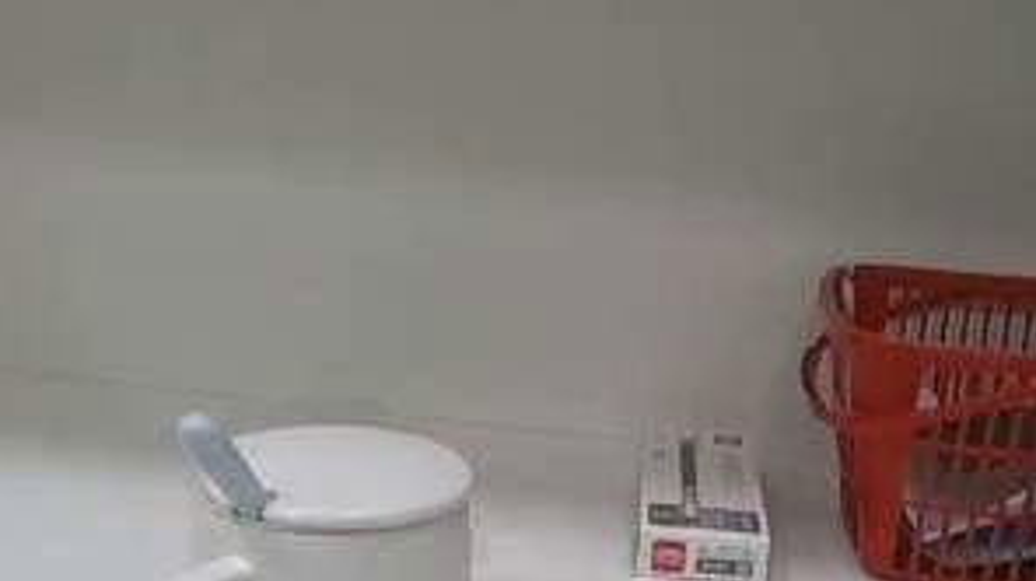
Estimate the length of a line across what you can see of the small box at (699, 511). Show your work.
Actual size: about 5.8 cm
Opposite edges: (638, 511), (764, 511)
Size in pixels = 764 - 638 = 126 px
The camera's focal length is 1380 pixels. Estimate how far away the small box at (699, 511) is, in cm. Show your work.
Depth = focal length * actual size / size in pixels = 1380 * 5.8 / 126 = 63.5 cm
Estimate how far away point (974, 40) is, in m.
0.707
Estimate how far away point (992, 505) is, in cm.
59.2
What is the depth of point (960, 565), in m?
0.606
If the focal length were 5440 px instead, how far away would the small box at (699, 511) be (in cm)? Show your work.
Depth = focal length * actual size / size in pixels = 5440 * 5.8 / 126 = 250.4 cm
